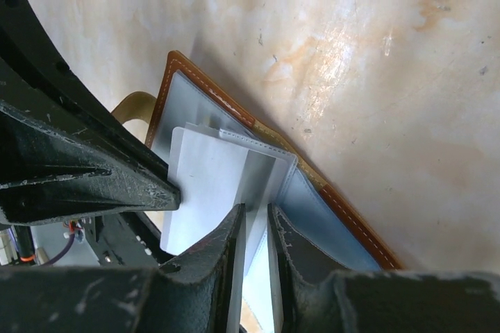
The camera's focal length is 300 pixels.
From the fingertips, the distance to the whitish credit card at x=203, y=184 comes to 2.9 cm.
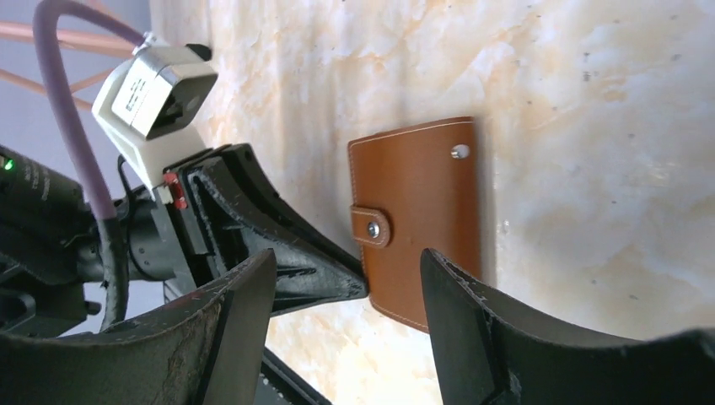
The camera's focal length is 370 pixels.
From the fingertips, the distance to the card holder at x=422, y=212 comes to 5.1 cm.
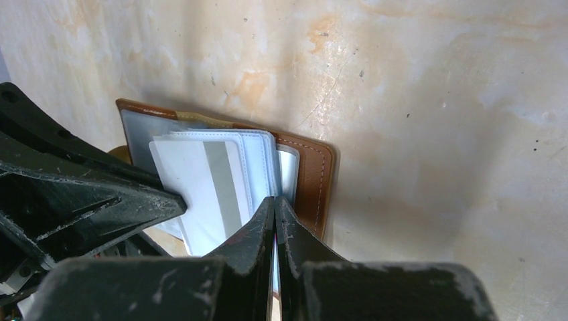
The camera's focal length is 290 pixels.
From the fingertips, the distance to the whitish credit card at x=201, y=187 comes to 4.9 cm.
